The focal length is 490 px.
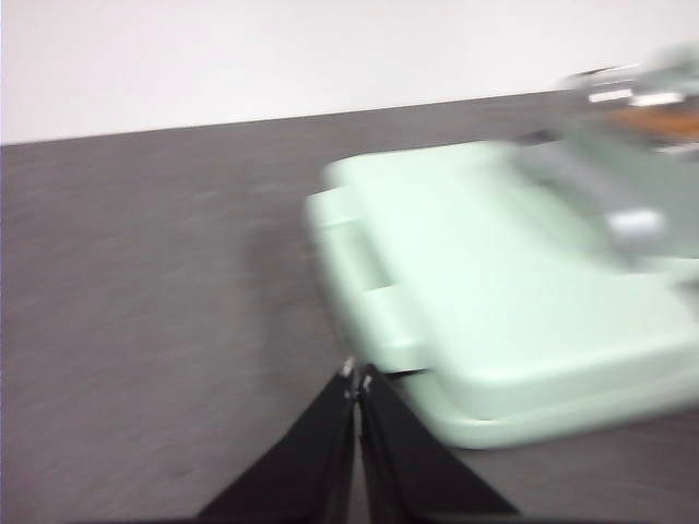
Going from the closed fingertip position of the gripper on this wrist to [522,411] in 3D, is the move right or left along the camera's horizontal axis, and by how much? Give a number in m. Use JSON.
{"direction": "right", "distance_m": 0.081}

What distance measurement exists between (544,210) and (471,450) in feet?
0.56

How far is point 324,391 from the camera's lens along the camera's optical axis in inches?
4.12

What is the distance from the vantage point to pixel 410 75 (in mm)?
740

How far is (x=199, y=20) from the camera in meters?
0.62

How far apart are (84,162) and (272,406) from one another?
0.44 meters

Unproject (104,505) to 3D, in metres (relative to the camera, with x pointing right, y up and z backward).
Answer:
(-0.139, -0.134, -0.273)

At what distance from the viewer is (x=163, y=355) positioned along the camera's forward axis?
35.8cm

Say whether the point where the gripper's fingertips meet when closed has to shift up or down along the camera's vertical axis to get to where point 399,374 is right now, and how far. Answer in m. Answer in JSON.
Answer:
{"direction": "down", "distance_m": 0.033}

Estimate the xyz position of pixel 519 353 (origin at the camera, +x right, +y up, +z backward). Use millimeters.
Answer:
(81, -46, -250)

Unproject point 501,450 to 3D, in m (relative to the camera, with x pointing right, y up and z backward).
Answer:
(0.086, -0.112, -0.298)

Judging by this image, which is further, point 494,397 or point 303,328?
point 303,328

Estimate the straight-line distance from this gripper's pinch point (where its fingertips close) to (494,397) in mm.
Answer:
139

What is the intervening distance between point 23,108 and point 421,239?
56.9 centimetres

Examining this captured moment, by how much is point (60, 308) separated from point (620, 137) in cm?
43.7

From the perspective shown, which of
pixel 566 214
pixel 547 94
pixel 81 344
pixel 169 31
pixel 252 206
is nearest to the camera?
pixel 566 214

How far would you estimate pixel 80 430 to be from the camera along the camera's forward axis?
311 mm

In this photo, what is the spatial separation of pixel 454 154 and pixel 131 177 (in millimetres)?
370

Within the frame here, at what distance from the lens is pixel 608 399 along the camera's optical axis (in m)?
0.26

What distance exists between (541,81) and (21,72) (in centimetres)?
73.4

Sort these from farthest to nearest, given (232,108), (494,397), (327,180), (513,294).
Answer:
(232,108) → (327,180) → (513,294) → (494,397)

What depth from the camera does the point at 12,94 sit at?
1.982 ft

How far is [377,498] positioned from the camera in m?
0.10

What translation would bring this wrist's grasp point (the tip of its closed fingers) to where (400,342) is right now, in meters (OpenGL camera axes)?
(0.022, -0.013, -0.143)

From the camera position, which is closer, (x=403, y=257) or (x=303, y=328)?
(x=403, y=257)

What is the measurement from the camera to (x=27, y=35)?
1.883 ft

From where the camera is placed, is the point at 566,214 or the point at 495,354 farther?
the point at 566,214
